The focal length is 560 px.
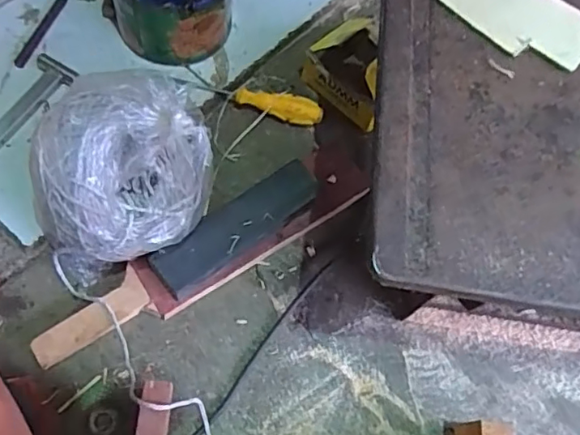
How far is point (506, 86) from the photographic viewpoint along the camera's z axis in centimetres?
46.0

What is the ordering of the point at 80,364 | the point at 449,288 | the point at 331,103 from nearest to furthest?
the point at 449,288
the point at 80,364
the point at 331,103

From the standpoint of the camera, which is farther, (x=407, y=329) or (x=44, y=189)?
(x=407, y=329)

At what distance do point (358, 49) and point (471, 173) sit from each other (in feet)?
1.247

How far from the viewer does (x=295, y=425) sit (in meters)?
0.560

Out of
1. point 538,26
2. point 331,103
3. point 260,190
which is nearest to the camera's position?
point 538,26

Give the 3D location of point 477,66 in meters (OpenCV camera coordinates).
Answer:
(0.146, -0.119, 0.464)

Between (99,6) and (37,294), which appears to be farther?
(99,6)

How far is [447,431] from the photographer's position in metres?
0.568

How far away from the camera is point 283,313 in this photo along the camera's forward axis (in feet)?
1.988

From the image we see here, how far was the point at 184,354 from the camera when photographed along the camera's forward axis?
1.879 feet

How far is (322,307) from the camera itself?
24.02 inches

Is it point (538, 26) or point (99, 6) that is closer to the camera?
point (538, 26)

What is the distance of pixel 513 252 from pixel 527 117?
115mm

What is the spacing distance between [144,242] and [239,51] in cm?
33.5

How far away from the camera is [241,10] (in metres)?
0.753

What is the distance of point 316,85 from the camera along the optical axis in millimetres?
726

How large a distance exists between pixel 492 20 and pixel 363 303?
30.0 centimetres

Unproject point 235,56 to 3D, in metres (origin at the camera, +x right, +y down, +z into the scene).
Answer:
(-0.073, -0.211, 0.739)

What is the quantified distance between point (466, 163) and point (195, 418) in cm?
34.7

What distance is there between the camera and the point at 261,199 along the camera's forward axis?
1.962 ft

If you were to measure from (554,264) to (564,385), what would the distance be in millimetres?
280

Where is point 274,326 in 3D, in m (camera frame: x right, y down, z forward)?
(-0.018, 0.115, 0.597)
